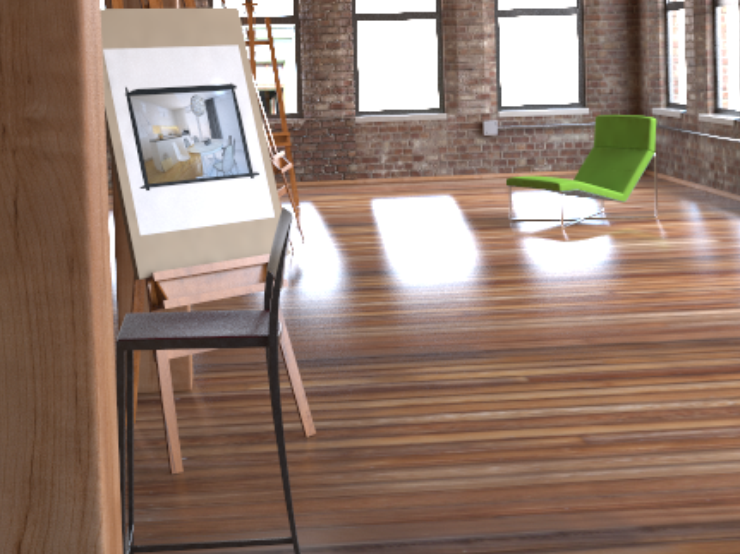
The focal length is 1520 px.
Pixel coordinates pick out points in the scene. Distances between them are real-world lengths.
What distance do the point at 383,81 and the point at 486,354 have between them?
903 cm

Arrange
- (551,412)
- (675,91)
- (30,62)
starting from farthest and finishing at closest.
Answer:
(675,91)
(551,412)
(30,62)

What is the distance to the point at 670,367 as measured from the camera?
6.53 meters

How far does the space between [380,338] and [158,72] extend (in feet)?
7.84

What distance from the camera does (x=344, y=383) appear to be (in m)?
6.43

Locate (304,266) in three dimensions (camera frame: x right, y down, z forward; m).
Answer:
(-0.42, -0.07, 9.82)

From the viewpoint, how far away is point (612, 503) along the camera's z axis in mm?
4692

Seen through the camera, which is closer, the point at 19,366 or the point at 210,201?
the point at 19,366

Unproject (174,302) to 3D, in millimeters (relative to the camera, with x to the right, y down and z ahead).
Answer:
(-661, 85, 5164)

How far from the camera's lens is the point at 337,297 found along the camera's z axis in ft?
28.2

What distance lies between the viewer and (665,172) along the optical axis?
15.0 metres

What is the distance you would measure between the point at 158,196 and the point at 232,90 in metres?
0.56

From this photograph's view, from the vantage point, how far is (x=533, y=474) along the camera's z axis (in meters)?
5.03

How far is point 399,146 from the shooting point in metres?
15.6

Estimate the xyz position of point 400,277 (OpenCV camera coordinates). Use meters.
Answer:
(0.19, 0.00, 9.26)

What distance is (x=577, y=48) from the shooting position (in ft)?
51.8

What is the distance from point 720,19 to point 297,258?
5.38 metres

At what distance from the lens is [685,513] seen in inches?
180

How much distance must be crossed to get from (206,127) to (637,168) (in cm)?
671

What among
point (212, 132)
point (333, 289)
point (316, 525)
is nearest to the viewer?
point (316, 525)

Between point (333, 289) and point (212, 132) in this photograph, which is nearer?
point (212, 132)

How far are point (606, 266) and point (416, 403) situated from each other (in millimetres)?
3654

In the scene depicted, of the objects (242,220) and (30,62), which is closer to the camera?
(30,62)
